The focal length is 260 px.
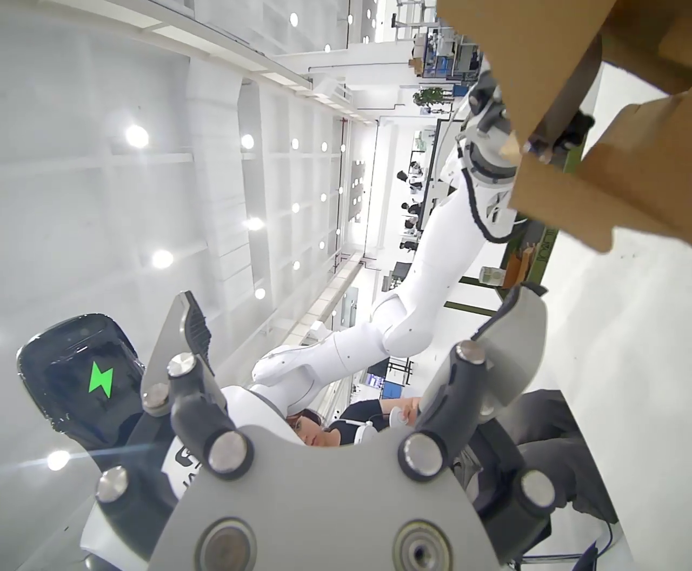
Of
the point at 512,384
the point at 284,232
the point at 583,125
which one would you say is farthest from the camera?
the point at 284,232

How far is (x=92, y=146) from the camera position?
310.6 cm

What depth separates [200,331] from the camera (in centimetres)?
9.9

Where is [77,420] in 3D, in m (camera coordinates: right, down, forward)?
(-0.395, 0.233, 0.353)

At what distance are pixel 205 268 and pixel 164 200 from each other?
4.180ft

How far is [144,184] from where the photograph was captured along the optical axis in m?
3.674

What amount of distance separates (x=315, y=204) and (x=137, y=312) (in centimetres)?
414.5

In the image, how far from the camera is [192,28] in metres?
3.030

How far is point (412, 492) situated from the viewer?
1.96 inches

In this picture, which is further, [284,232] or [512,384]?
[284,232]

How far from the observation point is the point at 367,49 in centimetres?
419.8

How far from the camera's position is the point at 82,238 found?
3.201 m

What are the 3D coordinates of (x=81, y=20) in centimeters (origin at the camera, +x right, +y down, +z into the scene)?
(-288.8, -278.7, 247.2)

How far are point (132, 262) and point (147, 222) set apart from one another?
0.636 meters

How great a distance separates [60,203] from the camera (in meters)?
2.941

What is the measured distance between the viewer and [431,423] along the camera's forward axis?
0.063m

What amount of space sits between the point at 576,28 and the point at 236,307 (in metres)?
5.338

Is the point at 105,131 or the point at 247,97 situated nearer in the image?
the point at 105,131

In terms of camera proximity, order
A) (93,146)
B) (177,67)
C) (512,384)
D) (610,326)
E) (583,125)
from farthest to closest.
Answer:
(177,67) → (93,146) → (610,326) → (583,125) → (512,384)

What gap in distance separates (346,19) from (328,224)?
4411 millimetres

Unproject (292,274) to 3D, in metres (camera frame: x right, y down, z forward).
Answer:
(-1.068, 0.117, 5.973)
